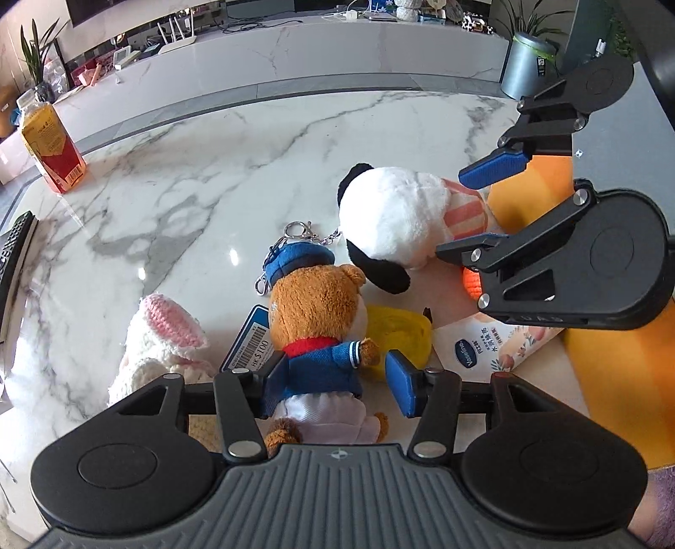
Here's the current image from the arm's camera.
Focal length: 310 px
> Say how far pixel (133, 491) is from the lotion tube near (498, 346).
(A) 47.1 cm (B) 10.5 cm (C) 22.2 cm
C
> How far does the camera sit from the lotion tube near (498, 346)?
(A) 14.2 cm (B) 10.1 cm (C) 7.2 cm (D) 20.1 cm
D
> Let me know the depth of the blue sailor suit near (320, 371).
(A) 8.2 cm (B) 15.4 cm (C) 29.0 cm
B
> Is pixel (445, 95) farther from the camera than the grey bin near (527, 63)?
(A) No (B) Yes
A
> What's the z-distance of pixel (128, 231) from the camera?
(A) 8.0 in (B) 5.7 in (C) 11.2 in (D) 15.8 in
C
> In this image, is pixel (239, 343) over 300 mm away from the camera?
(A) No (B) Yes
A
